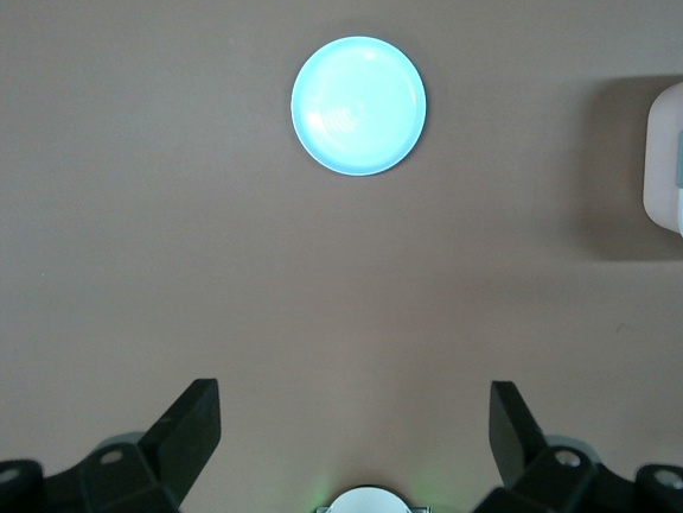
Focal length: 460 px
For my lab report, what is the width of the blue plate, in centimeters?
18.5 centimeters
